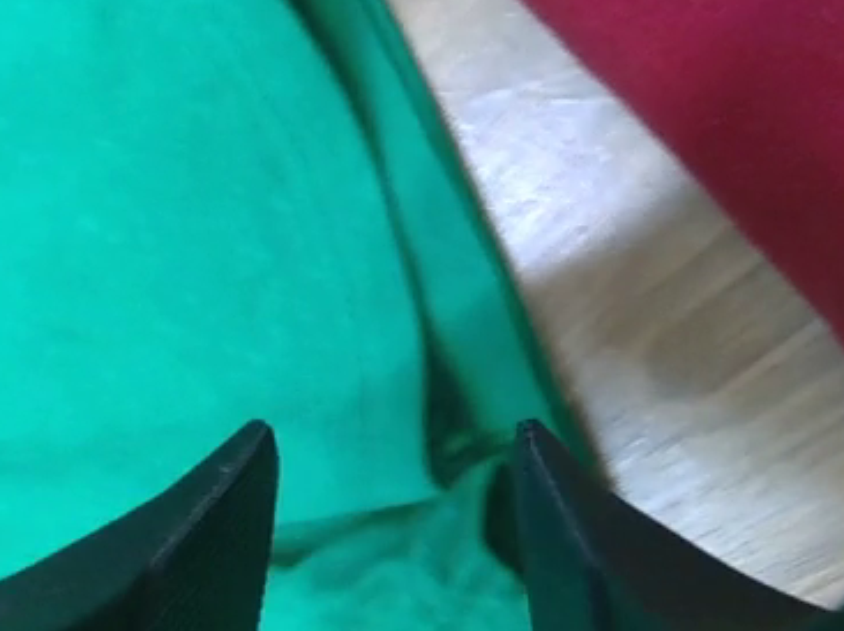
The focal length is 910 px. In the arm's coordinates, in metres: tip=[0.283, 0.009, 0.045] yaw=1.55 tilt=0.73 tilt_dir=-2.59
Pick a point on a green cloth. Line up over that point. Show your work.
Green cloth: at (162, 208)
Spot straight below the gripper: (466, 384)
Gap right in the image ≈ -0.071 m
Gap up in the image ≈ 0.031 m
Image right, in the arm's axes = (cos(yaw), sin(yaw)) = (cos(1.55), sin(1.55)) = (0.021, 1.000)
Image up, in the arm's axes = (-sin(yaw), cos(yaw)) = (-1.000, 0.021)
Move = gap right × image right + gap up × image up = -0.071 × (0.021, 1.000) + 0.031 × (-1.000, 0.021) = (-0.032, -0.070) m
Target = tip + move = (0.283, 0.009) + (-0.032, -0.070) = (0.251, -0.061) m
Length of the move = √((-0.032)² + (-0.070)²) = 0.077 m
Lined up before moving (within 0.02 m)? 0.077 ≥ 0.02, so no
